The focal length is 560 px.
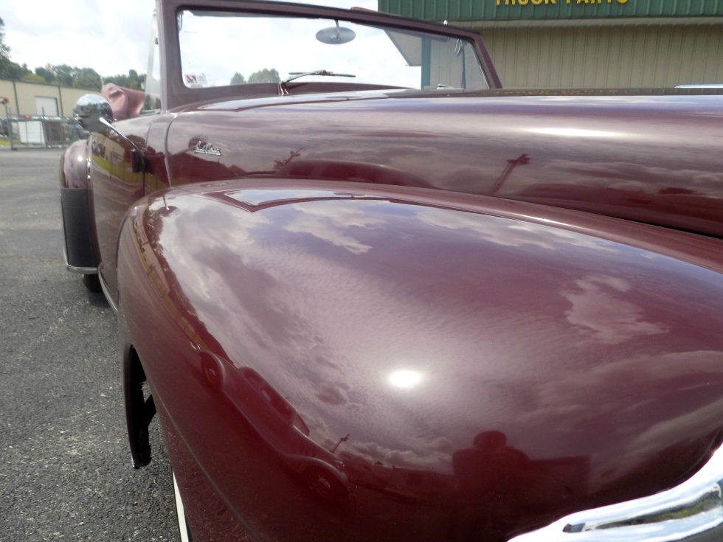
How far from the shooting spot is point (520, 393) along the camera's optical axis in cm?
53

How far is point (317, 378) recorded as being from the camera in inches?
22.7

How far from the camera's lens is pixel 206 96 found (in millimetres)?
2045

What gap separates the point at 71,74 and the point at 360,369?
81.5 m

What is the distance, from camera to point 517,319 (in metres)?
0.60

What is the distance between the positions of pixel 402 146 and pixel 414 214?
39 cm

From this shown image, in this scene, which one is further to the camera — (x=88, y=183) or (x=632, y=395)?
(x=88, y=183)

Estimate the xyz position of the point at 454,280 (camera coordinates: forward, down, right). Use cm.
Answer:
(66, 1, 11)

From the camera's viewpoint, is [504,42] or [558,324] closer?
[558,324]

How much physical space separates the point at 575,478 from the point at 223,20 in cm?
204

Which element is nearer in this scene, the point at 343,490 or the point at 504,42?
the point at 343,490

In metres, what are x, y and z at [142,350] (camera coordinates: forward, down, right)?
(0.90, 0.13, -0.35)

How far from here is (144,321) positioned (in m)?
0.87

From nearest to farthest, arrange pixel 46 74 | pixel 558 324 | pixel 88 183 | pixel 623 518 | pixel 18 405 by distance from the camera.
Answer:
pixel 623 518, pixel 558 324, pixel 18 405, pixel 88 183, pixel 46 74

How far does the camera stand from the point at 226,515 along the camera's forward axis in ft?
2.19

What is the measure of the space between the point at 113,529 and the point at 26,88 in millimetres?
55630

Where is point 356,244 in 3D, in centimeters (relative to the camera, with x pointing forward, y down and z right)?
(77, -4, -1)

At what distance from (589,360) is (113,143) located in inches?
81.4

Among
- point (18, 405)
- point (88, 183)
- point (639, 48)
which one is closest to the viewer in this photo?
point (18, 405)

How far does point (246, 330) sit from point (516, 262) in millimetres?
339

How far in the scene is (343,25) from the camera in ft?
7.54

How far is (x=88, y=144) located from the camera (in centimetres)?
269

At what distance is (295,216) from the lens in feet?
2.91
